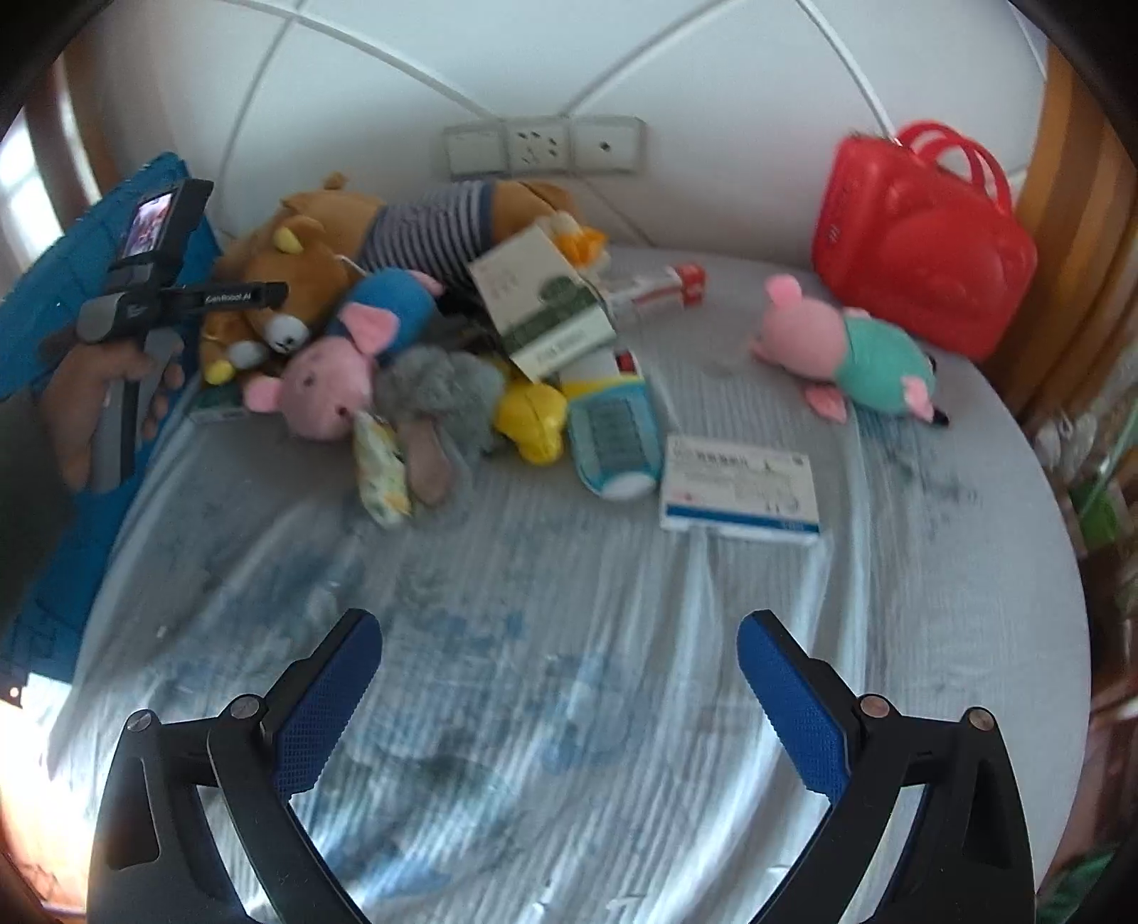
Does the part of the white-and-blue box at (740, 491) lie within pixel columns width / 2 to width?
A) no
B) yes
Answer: B
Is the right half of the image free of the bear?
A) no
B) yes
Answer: B
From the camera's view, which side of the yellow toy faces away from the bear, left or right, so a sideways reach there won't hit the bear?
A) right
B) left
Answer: A
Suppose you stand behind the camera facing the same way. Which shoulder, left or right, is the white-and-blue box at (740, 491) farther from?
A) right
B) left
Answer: B
